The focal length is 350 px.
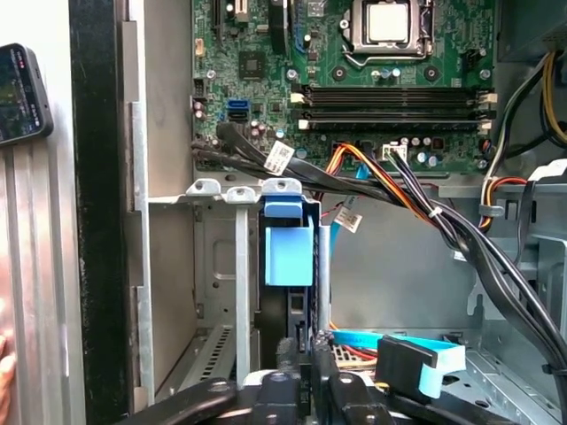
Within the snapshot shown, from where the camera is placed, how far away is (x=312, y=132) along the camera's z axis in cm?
28.7

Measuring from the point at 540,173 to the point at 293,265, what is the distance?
184mm

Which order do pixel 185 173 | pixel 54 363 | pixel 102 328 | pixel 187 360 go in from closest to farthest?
pixel 102 328
pixel 187 360
pixel 185 173
pixel 54 363

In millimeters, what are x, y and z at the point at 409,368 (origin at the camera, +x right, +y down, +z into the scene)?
(40, 48, 110)

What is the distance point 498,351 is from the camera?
0.28 metres

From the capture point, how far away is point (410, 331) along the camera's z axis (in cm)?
31.7

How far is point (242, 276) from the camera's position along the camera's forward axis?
15.9cm

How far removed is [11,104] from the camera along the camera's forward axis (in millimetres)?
295

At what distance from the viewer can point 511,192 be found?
0.25m

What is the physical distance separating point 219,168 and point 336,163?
100 millimetres

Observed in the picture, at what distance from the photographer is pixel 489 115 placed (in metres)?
0.27

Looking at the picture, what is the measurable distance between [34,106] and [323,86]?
0.24 m

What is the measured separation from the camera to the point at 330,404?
0.10 m

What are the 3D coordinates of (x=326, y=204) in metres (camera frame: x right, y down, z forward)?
(0.031, -0.008, 0.256)

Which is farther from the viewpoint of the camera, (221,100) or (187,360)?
(221,100)

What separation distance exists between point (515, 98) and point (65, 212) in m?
0.40
